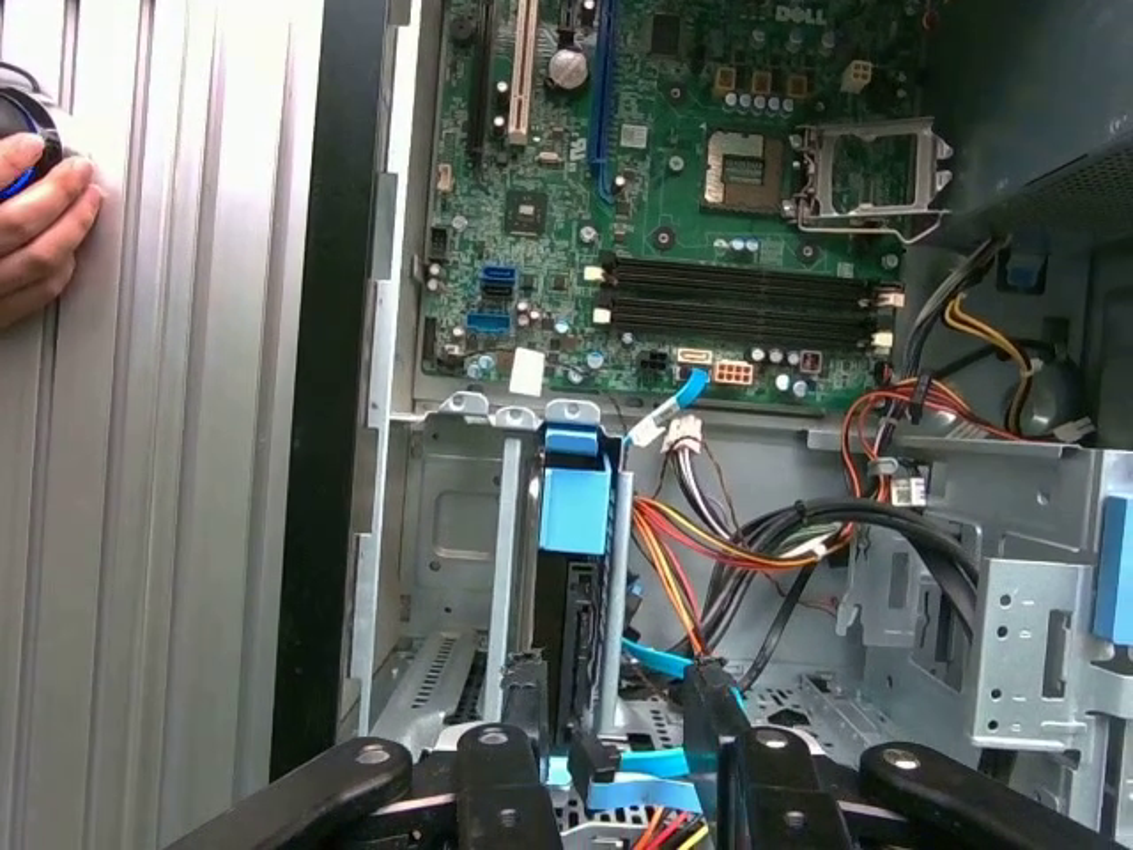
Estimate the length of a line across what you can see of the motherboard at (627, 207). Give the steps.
Physical size ≈ 24.9 cm
Opposite edges: (431, 207), (923, 207)
Apparent size = 923 - 431 = 492 px
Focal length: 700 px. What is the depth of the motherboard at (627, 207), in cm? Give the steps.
Depth = focal length * physical size / apparent size = 700 * 24.9 / 492 = 35.4 cm
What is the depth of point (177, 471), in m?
0.383
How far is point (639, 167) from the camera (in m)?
0.368
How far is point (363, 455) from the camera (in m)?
0.212
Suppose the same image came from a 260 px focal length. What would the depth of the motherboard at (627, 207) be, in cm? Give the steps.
Depth = focal length * physical size / apparent size = 260 * 24.9 / 492 = 13.2 cm
